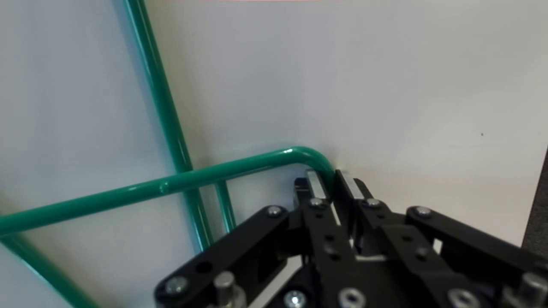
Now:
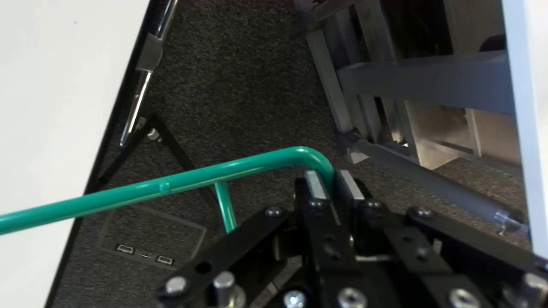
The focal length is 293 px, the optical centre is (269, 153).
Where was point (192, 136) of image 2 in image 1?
hidden
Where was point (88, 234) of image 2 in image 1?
hidden
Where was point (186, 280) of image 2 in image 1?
on the gripper
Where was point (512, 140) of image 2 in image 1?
out of view
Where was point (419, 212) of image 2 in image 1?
on the gripper
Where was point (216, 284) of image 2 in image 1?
on the gripper
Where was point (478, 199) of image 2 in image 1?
out of view
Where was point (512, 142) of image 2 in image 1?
out of view
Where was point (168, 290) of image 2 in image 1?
on the gripper
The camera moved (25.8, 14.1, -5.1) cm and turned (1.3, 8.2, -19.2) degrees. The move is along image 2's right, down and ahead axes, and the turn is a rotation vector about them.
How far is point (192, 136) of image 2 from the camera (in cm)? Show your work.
In image 1: hidden, so can't triangulate
Estimated depth ≈ 101.1 cm
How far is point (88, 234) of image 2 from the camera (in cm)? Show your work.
In image 1: hidden, so can't triangulate
Estimated depth ≈ 103.4 cm
